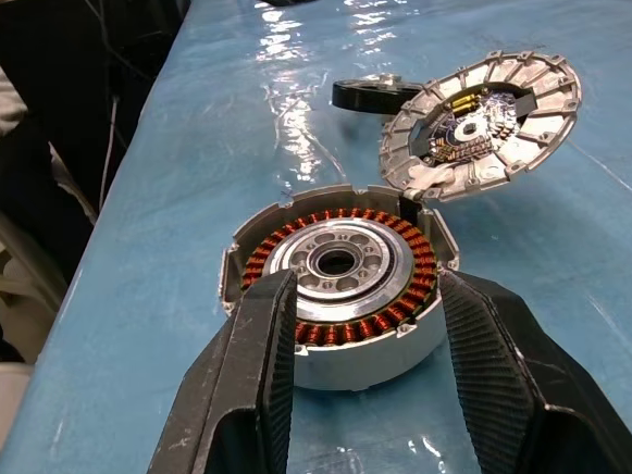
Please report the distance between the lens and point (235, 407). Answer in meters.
Its depth is about 0.061 m.

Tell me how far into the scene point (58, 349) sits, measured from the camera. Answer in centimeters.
It's roughly 20.3 cm from the lens.

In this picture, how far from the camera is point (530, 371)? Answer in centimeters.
6.6 cm or so.

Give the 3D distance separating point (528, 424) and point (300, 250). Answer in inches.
approx 4.8 in

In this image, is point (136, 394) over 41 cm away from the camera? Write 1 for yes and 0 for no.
0

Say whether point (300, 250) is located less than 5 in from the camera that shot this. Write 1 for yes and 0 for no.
0

